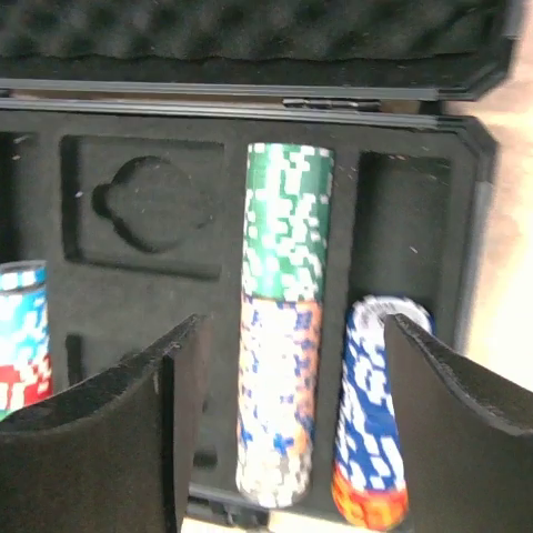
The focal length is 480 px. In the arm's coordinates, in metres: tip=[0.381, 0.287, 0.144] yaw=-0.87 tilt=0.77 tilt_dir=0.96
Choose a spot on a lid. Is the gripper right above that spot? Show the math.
Lid: pixel (347, 49)
Going straight down, the gripper lands at: (339, 281)
Offset right in the picture ≈ 0.002 m
Offset up in the picture ≈ 0.102 m
Picture right, in the arm's axes = (cos(yaw), sin(yaw)) = (cos(-0.87), sin(-0.87)) = (0.645, -0.764)
Picture up, in the arm's axes = (-sin(yaw), cos(yaw)) = (0.764, 0.645)
Move = offset right × picture right + offset up × picture up = 0.002 × (0.645, -0.764) + 0.102 × (0.764, 0.645) = (0.079, 0.064) m
Target = tip + move = (0.381, 0.287) + (0.079, 0.064) = (0.460, 0.351) m
Distance to move = √(0.079² + 0.064²) = 0.102 m
Lined up (within 0.02 m)? 0.102 ≥ 0.02, so no
